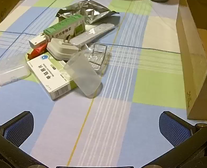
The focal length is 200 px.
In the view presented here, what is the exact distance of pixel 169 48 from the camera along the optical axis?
48.9 cm

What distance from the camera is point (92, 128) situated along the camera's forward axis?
13.70 inches

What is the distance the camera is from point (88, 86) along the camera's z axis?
0.388 m

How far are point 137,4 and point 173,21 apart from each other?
149 millimetres

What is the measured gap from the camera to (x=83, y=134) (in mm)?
340

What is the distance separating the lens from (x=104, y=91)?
15.94 inches

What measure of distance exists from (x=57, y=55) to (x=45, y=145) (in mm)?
196

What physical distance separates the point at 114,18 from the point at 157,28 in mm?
136

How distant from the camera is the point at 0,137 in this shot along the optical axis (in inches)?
3.01

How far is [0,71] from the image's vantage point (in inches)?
17.71

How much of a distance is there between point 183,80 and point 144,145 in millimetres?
180

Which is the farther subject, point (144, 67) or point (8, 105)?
point (144, 67)

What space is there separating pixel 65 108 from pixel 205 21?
1.511ft

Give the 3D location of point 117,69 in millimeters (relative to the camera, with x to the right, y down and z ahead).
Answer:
(30, -32, 445)

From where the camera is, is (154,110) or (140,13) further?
(140,13)

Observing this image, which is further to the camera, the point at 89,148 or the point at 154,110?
the point at 154,110

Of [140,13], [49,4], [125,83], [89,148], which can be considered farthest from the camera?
[49,4]

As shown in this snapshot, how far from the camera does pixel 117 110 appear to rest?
372 millimetres

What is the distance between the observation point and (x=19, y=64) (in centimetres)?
46.4

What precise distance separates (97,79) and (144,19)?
295 mm

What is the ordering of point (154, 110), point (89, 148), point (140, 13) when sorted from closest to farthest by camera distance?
point (89, 148)
point (154, 110)
point (140, 13)

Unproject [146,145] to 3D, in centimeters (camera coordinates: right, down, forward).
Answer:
(7.3, 10.4, 32.2)

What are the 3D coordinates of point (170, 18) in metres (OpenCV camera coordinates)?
(0.213, -0.203, 0.585)
